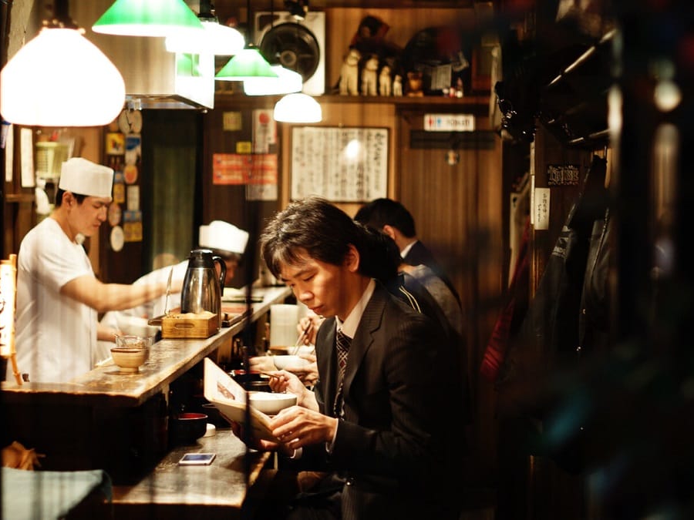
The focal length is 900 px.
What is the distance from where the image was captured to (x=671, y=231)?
1.24 meters

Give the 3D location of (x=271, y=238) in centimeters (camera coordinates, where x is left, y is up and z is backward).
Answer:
(25, 7, -292)

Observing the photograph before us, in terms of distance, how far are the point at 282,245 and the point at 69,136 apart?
4.01 m

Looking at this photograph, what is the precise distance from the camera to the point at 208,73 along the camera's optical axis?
4.73 meters

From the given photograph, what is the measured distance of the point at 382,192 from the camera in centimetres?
732

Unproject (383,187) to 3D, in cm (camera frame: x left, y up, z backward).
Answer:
(-30, 59, -732)

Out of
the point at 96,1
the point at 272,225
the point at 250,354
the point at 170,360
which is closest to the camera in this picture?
the point at 272,225

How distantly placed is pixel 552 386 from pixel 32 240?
12.9ft

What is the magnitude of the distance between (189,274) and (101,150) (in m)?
2.83

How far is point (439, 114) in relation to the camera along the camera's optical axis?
7207 millimetres

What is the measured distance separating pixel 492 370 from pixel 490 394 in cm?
251

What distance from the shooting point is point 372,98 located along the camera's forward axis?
285 inches

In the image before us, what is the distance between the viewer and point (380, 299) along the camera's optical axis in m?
2.88

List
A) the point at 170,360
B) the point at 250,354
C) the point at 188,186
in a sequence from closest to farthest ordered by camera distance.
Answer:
the point at 170,360 < the point at 250,354 < the point at 188,186

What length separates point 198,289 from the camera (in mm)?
4522

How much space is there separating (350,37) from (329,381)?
478 cm

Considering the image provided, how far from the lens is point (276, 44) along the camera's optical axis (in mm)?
7177

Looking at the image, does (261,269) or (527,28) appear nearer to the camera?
(527,28)

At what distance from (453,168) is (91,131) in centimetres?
283

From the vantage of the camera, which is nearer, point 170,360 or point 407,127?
point 170,360

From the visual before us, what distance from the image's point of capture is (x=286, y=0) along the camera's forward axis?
6881 mm

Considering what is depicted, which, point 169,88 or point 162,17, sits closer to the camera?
point 162,17

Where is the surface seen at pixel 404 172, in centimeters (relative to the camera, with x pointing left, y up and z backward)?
(-46, 70, -723)
